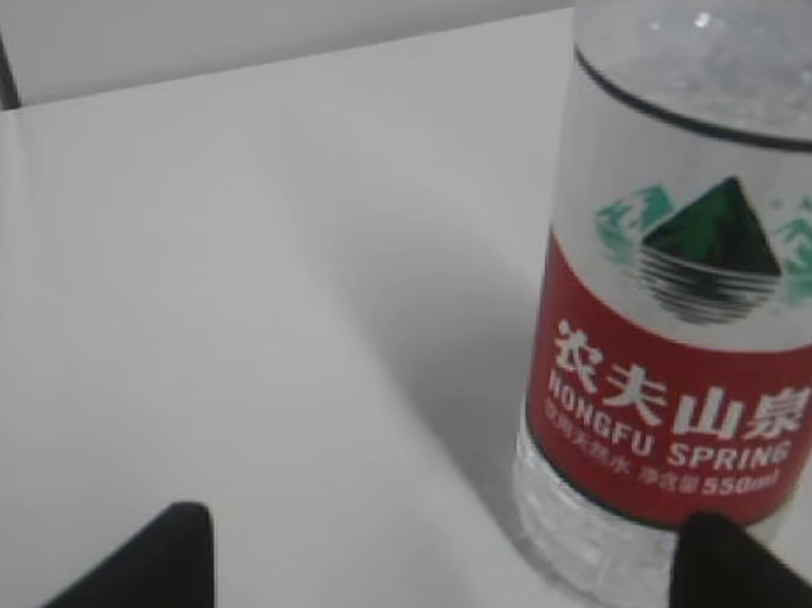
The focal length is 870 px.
### The bottle @ <775, 73> — how much sideways and how much up or down to line up?
A) left: 44 mm / up: 61 mm
B) left: 44 mm / down: 61 mm
C) right: 44 mm / down: 61 mm
D) right: 44 mm / up: 61 mm
D

### What advance is still needed to bring the fingertips level with the bottle @ <775, 73>? (in mm)
24 mm

